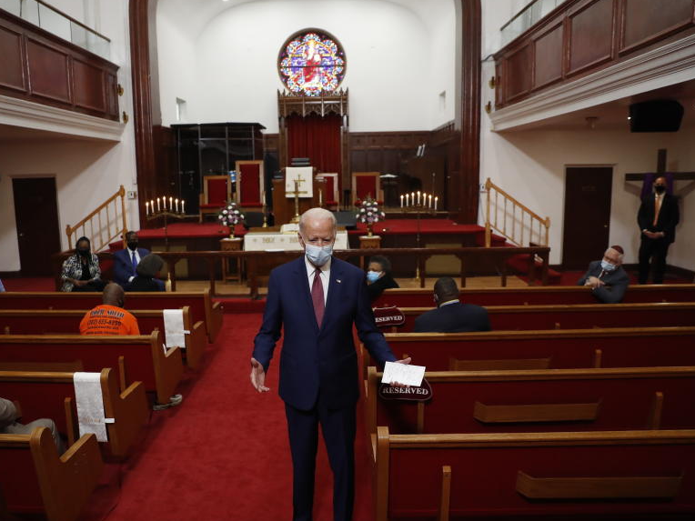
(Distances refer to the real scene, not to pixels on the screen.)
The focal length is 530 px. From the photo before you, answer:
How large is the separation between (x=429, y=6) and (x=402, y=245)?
632 cm

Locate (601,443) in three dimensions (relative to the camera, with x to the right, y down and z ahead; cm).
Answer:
(95, 69, 204)

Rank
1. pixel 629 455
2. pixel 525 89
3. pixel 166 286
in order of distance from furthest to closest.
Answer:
pixel 525 89
pixel 166 286
pixel 629 455

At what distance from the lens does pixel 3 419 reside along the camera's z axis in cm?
225

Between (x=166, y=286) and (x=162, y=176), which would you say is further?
(x=162, y=176)

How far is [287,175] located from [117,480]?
22.7 ft

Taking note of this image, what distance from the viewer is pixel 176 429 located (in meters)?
3.53

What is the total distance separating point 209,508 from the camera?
2.66 metres

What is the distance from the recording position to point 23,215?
10230 millimetres

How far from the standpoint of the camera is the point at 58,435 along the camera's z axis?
8.77ft

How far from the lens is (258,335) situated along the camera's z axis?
7.60ft

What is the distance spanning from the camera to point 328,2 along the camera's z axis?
44.5 feet

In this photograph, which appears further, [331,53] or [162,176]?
[331,53]

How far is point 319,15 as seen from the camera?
13640 mm

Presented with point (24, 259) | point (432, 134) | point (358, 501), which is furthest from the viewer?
point (432, 134)

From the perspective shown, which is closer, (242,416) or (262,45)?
(242,416)

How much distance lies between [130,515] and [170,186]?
9.45m

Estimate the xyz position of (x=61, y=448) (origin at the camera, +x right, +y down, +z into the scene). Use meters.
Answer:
(-1.43, 0.94, 2.55)

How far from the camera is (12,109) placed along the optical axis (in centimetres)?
642

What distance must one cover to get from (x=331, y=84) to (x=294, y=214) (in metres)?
5.94

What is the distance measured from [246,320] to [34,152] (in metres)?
6.78

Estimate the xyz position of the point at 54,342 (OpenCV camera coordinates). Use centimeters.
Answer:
(-190, 53, 331)

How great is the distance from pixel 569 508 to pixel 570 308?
2375 mm
